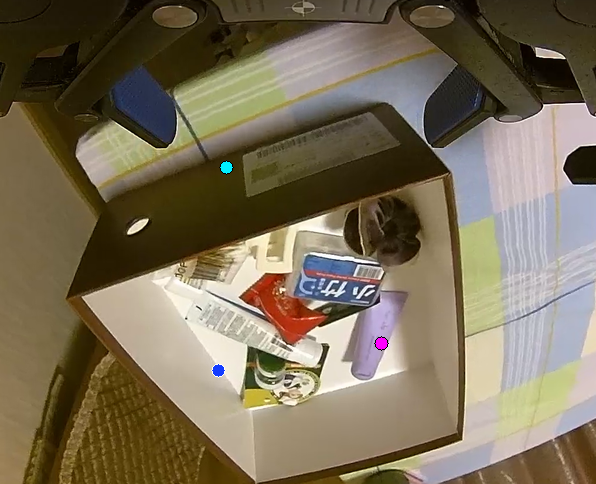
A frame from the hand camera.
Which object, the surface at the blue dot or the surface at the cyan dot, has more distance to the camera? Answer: the surface at the blue dot
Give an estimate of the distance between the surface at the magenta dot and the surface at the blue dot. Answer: 184 millimetres
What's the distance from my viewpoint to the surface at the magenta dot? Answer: 452 millimetres
